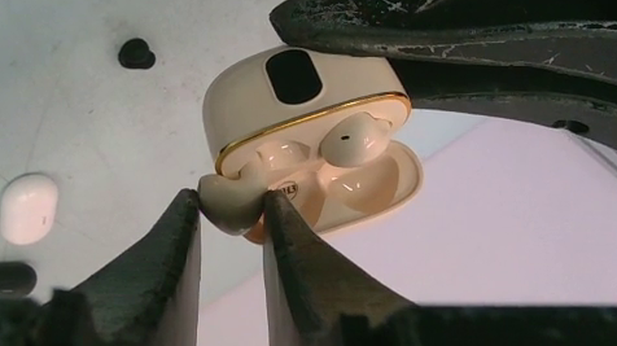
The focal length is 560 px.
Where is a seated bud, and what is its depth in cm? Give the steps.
Position in the image: (354, 138)
Opposite edges: (333, 165), (379, 119)
Apparent size = √((379 - 333)² + (165 - 119)²) = 65 px
Physical size ≈ 1.6 cm
Depth = focal length · physical size / apparent size = 560 · 1.6 / 65 = 13.8 cm
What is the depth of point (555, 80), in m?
0.147
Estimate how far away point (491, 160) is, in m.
0.919
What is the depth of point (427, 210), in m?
0.885
